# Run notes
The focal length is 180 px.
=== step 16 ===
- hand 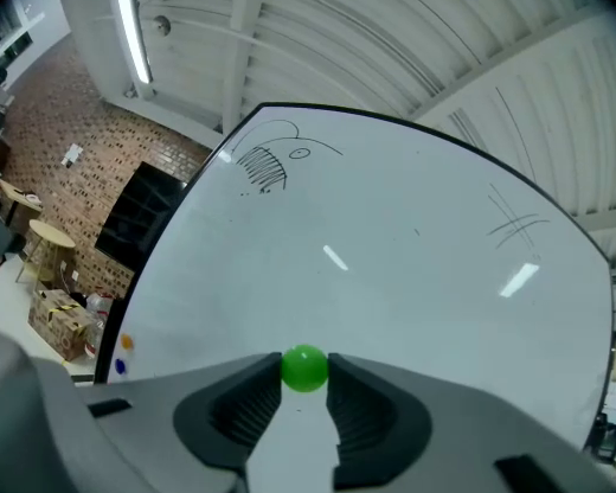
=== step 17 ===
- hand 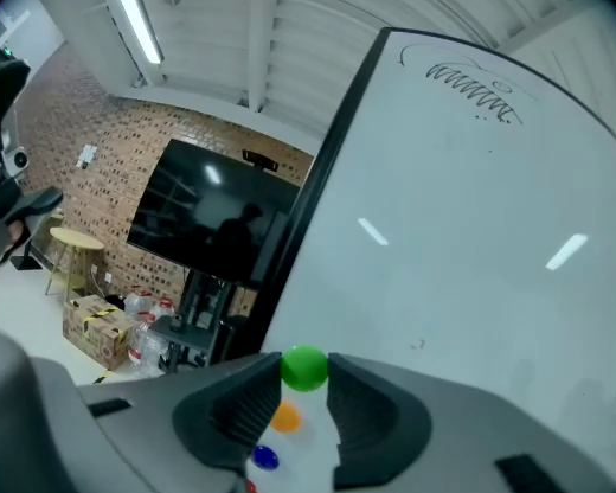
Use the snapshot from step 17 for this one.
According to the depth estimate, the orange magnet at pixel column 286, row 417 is 0.103 metres from the camera.
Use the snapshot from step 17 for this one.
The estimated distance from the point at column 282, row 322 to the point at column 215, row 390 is 0.080 metres.
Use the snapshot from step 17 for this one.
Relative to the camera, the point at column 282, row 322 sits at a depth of 0.127 metres.
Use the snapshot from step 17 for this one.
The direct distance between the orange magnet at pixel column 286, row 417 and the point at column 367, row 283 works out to 0.122 metres.
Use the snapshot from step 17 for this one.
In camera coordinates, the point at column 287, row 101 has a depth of 1.777 metres.
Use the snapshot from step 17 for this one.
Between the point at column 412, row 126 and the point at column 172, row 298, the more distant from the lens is the point at column 172, row 298.
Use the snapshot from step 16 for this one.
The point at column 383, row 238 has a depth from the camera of 0.227 metres.
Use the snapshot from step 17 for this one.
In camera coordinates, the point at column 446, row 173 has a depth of 0.123 metres.
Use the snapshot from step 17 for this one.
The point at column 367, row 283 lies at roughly 0.119 metres from the camera.
